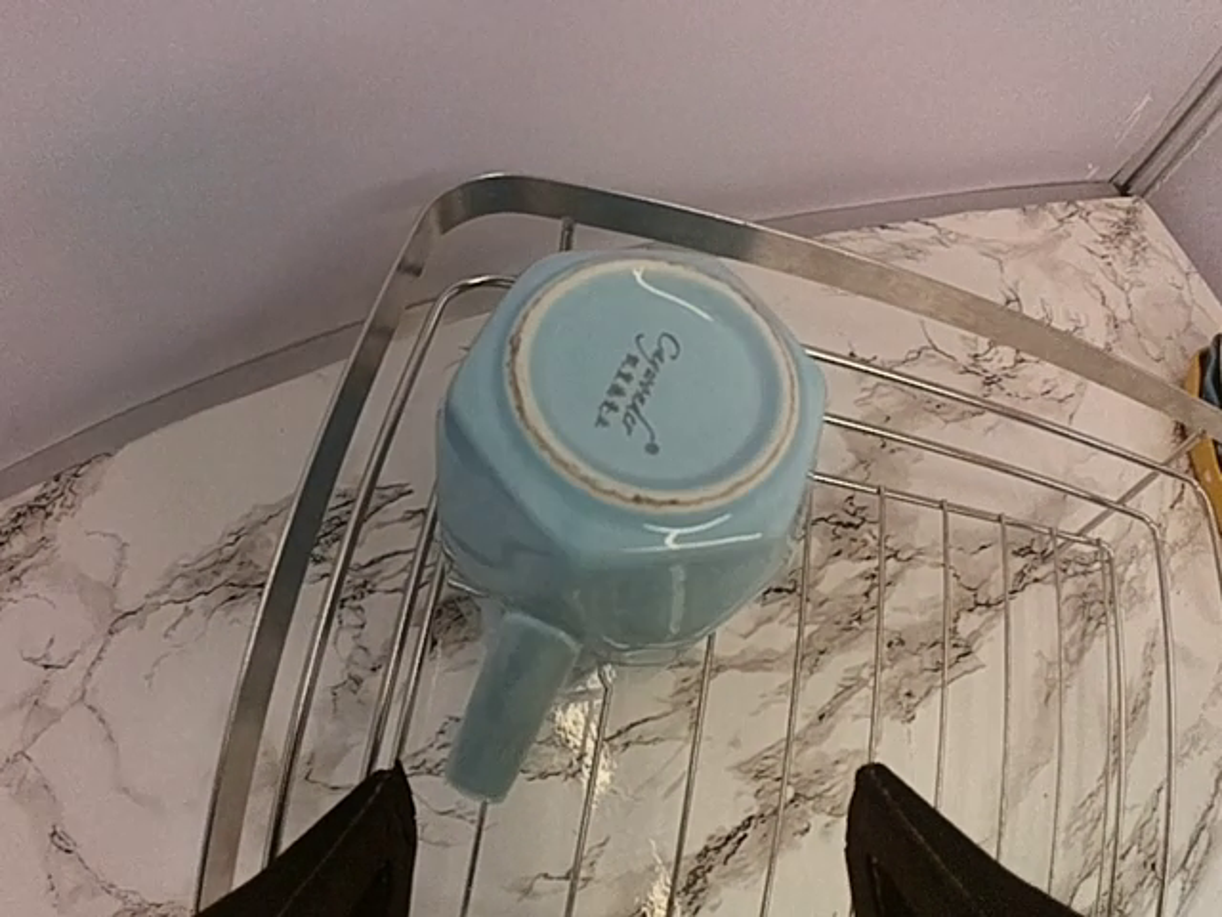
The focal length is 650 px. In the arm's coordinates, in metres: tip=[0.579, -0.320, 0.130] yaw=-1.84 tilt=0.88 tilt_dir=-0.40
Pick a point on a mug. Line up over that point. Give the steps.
Mug: pixel (631, 419)
Going straight down, the gripper lands at: (575, 780)
Gap right in the picture ~ -0.002 m
Gap up in the picture ~ 0.057 m
Picture right, in the arm's axes = (cos(yaw), sin(yaw)) = (cos(-1.84), sin(-1.84)) = (-0.266, -0.964)
Picture up, in the arm's axes = (-sin(yaw), cos(yaw)) = (0.964, -0.266)
Move = gap right * picture right + gap up * picture up = -0.002 * (-0.266, -0.964) + 0.057 * (0.964, -0.266) = (0.055, -0.013) m
Target = tip + move = (0.579, -0.320) + (0.055, -0.013) = (0.634, -0.333) m
Length of the move = sqrt(0.055**2 + (-0.013)**2) = 0.057 m
Lined up before the move (within 0.02 m)? 0.057 >= 0.02, so no
